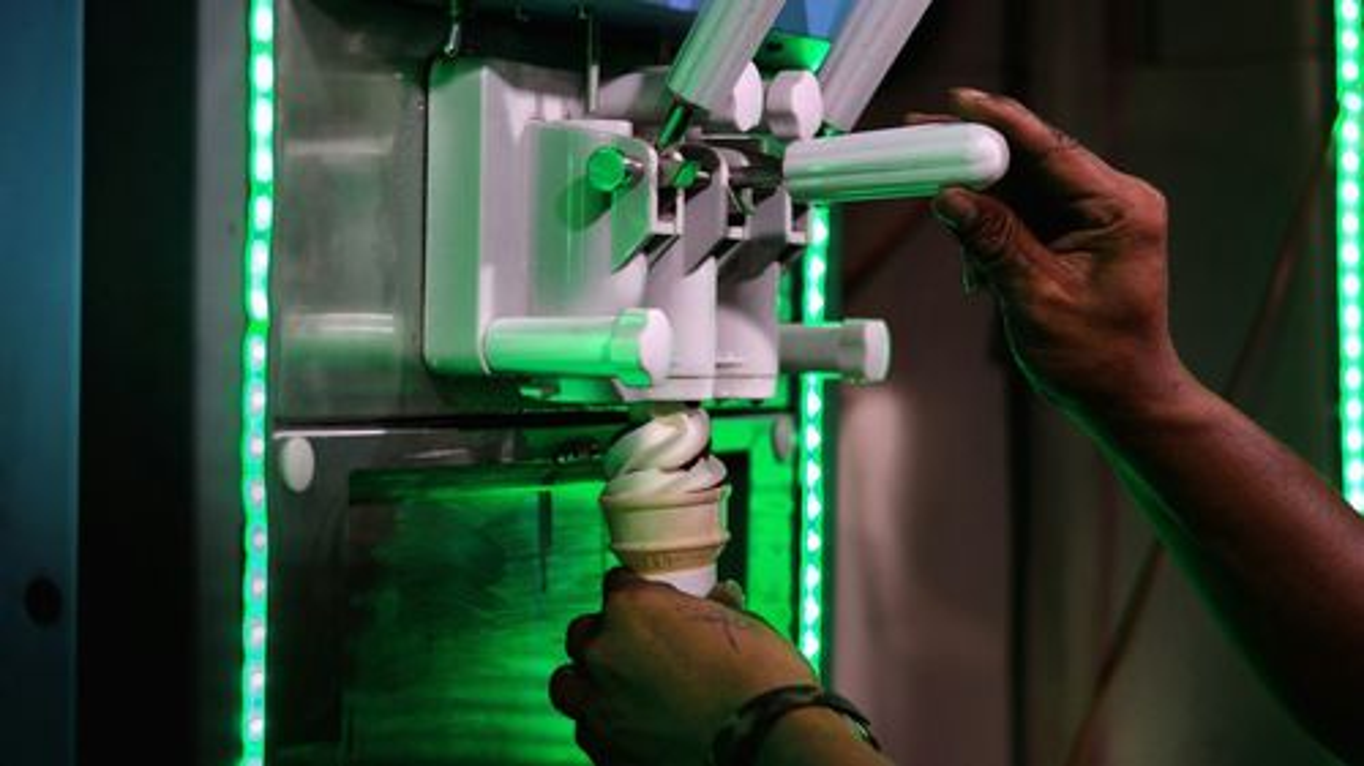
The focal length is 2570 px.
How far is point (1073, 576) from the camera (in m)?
1.682
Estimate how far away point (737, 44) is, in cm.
112.5
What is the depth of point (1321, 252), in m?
1.626
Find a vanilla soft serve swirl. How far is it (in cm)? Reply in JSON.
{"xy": [664, 459], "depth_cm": 118.8}
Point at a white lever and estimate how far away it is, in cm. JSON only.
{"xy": [896, 162], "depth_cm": 111.8}
